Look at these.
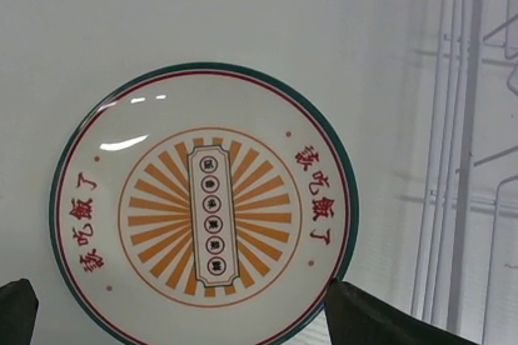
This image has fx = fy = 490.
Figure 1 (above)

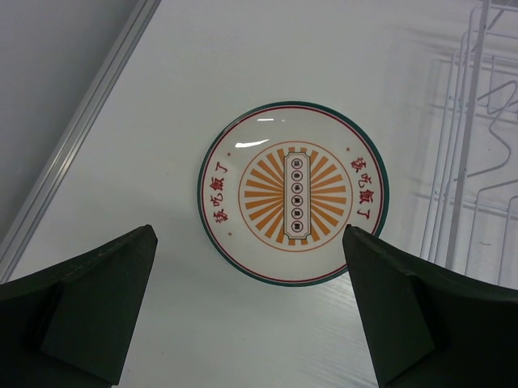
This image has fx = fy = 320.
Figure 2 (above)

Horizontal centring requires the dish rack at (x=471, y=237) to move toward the left.
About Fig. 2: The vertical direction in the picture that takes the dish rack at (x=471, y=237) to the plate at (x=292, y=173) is up.
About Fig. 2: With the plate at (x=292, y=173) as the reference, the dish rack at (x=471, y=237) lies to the right in the picture.
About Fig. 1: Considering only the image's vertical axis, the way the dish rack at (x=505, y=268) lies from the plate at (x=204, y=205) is down.
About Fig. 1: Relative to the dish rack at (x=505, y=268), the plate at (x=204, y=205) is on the left in the image.
